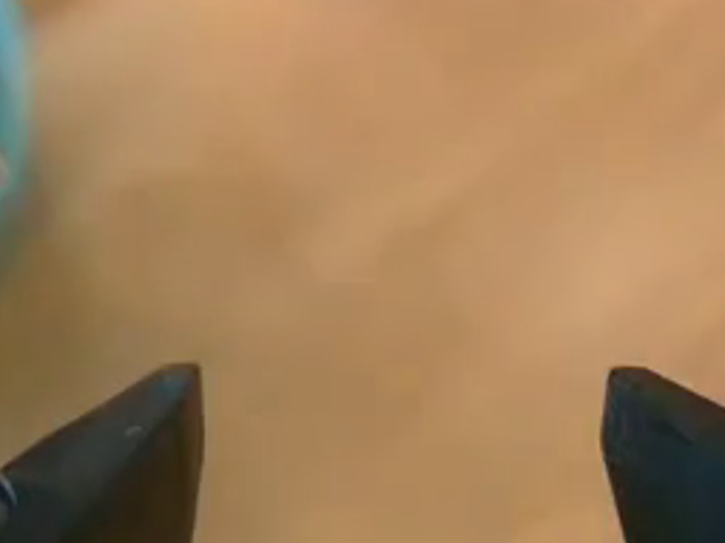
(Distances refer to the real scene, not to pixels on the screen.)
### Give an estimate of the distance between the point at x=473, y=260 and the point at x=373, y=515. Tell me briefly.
That's roughly 2.5 in.

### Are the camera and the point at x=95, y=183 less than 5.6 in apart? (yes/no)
No

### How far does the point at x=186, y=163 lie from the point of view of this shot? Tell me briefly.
It's roughly 8.5 in from the lens.

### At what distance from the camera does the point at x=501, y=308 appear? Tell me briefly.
8.7 in, roughly.

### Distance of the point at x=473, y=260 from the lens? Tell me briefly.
That's 8.7 in.

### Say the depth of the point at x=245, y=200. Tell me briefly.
Depth: 8.5 in.

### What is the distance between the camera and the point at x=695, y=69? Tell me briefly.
About 9.1 in from the camera.

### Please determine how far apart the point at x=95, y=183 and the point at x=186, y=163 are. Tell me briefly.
~0.8 in

